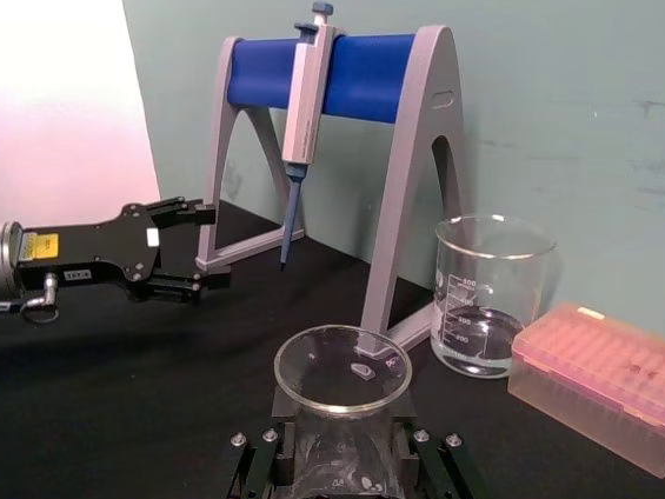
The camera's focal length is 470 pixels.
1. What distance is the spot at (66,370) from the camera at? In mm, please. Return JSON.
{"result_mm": 407}
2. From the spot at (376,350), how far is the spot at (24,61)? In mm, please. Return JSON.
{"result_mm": 934}
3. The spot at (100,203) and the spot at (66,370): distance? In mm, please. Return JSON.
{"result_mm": 661}
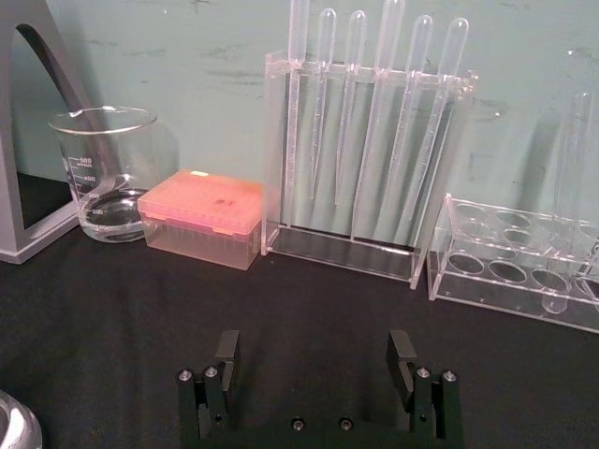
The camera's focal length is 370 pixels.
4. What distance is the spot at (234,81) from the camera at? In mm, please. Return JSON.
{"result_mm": 366}
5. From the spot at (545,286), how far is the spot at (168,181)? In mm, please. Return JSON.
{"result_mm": 369}
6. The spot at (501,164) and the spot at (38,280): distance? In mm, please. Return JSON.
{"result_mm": 429}
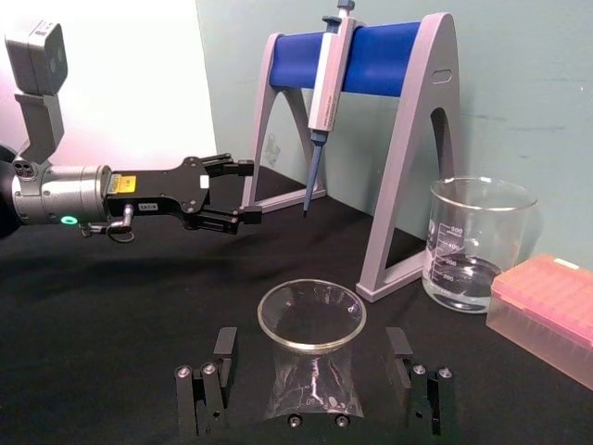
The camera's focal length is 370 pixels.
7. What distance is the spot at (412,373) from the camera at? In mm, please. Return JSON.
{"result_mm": 139}
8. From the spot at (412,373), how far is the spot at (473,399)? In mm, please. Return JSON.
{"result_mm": 183}
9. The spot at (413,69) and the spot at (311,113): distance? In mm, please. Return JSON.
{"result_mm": 124}
